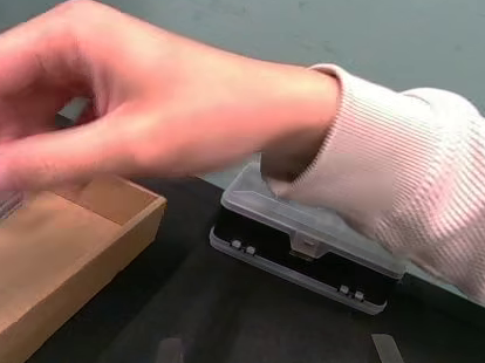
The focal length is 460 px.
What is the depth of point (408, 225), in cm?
18.6
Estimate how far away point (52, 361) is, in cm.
24.7
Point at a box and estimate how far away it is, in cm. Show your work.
Location: (304, 244)
Edge pixels: (222, 196), (386, 301)
Apparent size = sqrt((386 - 222)^2 + (301 - 196)^2) = 195 px
Physical size: about 15.5 cm
Depth = focal length * physical size / apparent size = 460 * 15.5 / 195 = 36.6 cm
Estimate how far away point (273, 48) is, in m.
0.675
